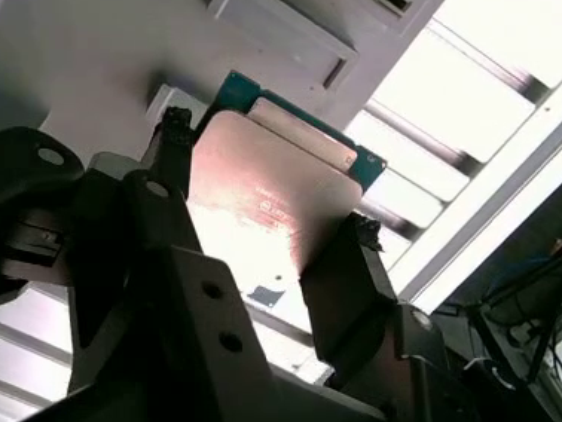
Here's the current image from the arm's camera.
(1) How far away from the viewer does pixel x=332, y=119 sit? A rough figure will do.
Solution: 25 centimetres.
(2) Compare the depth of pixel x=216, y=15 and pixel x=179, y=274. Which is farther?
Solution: Pixel x=216, y=15.
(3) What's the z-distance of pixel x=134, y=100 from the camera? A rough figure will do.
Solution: 24 centimetres.
